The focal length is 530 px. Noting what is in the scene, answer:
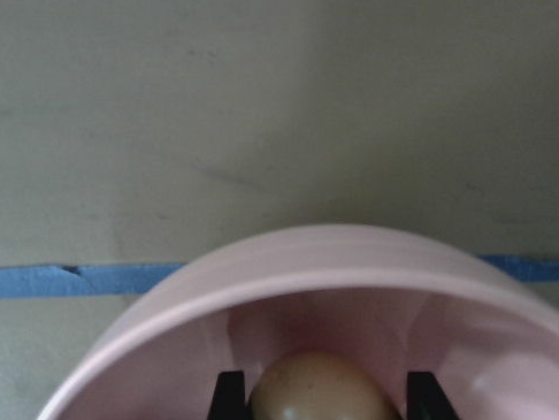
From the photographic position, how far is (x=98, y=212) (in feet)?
0.455

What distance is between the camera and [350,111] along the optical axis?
0.423 feet

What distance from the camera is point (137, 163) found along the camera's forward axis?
13.3cm

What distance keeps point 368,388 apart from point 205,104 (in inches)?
3.24

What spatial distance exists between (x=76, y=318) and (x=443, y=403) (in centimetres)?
10.4

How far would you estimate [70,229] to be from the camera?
0.141m

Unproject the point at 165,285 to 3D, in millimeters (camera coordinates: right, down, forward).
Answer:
(-25, 17, 116)

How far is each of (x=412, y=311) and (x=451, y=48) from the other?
0.070 metres

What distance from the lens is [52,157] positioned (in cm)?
13.2

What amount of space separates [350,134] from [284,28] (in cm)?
3.0

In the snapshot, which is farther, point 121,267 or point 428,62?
point 121,267

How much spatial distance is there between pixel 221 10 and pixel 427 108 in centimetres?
5.4

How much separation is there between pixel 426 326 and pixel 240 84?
0.083 metres

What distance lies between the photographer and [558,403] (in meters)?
0.133

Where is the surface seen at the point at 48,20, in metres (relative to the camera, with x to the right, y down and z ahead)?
(-0.051, -0.042, 0.118)

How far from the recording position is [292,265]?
9.3cm

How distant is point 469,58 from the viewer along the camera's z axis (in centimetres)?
12.4

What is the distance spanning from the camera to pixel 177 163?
0.133m

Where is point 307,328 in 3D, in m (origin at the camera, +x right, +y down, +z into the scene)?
(0.008, 0.034, 0.152)

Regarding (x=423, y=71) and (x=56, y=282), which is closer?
(x=423, y=71)
